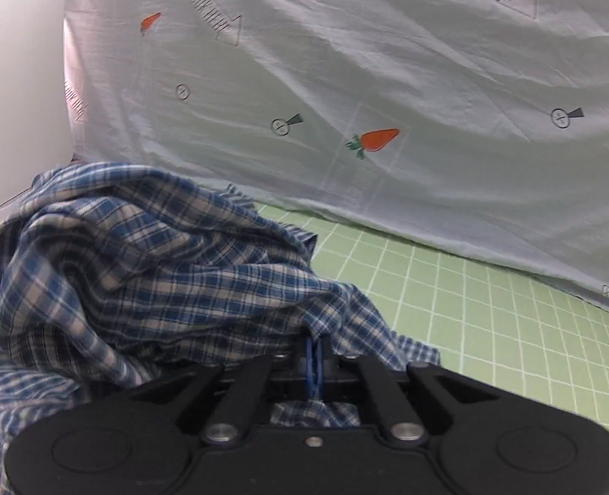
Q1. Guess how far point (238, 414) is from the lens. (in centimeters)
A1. 6.0 centimeters.

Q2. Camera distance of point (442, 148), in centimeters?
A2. 39.4 centimeters.

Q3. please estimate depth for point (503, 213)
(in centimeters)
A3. 40.2 centimeters.

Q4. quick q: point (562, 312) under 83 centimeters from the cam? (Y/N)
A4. Y.

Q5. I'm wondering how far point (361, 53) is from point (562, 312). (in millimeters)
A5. 457 millimeters.

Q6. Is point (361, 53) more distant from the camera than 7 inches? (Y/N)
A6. Y.

